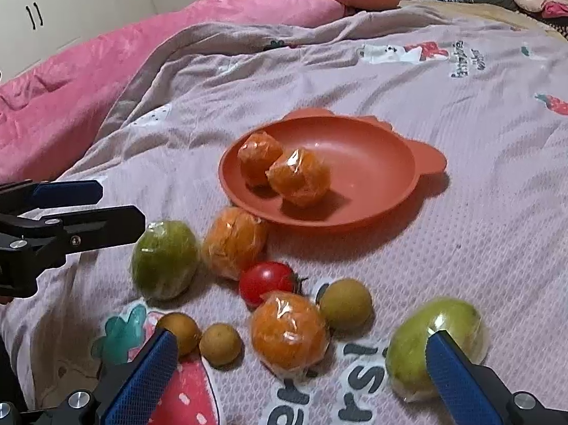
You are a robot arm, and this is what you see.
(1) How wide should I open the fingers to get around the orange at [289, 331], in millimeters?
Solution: 35 millimeters
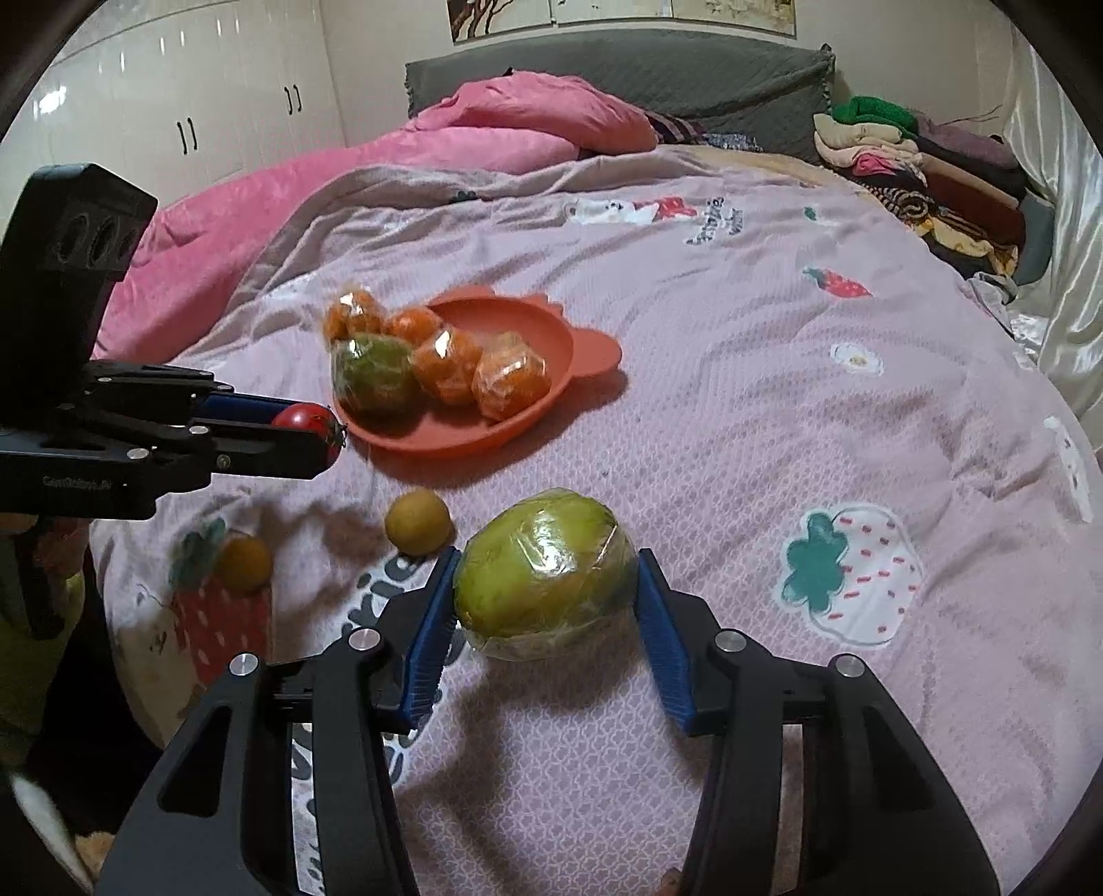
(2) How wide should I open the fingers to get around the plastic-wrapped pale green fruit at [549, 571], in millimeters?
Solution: 46 millimeters
